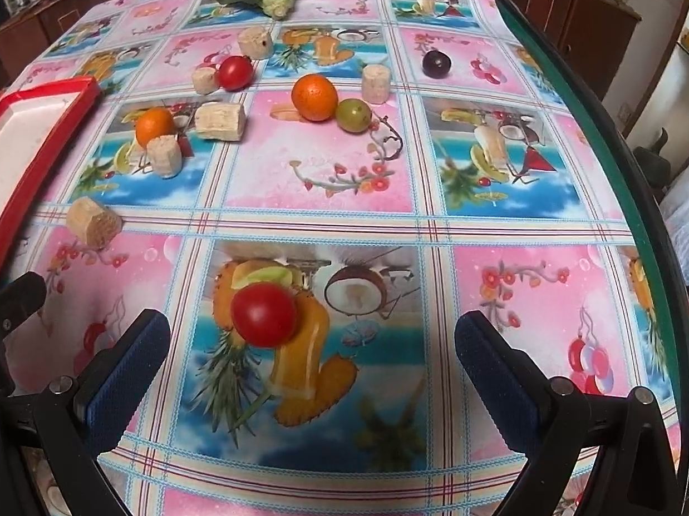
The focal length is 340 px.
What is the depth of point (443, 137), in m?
0.244
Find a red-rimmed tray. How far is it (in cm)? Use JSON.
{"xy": [20, 146], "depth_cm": 27.7}
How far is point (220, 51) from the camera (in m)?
0.339
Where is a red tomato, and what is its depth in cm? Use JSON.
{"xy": [264, 312], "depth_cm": 14.9}
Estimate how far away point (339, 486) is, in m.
0.117
